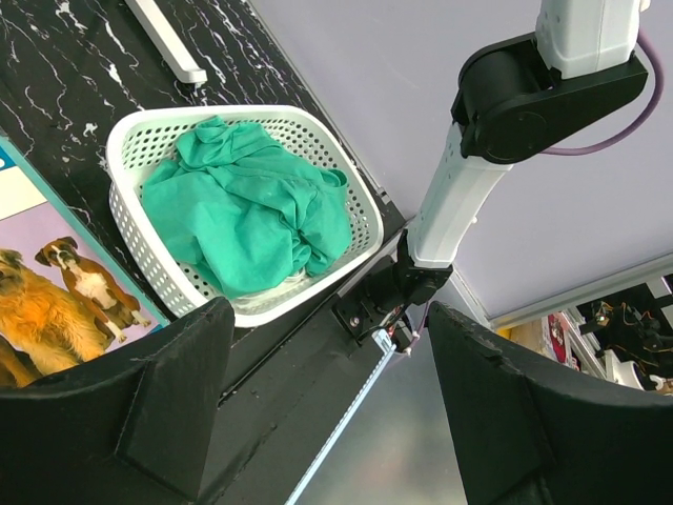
Depth comparison of the point at (416, 372) and the point at (108, 99): the farther is the point at (416, 372).
The distance from the camera to the point at (485, 208) is 32.6 inches.
The camera is separated from the point at (282, 345) by 19.7 inches.
Seen from the camera, of the point at (180, 55) and the point at (633, 297) the further one is the point at (633, 297).
By my estimate, the point at (334, 357) is 21.6 inches from the camera.
The segment joining the point at (633, 297) and the point at (334, 357) has a length of 40.3 inches.
The distance from the point at (180, 55) to the point at (485, 208) is 24.0 inches.
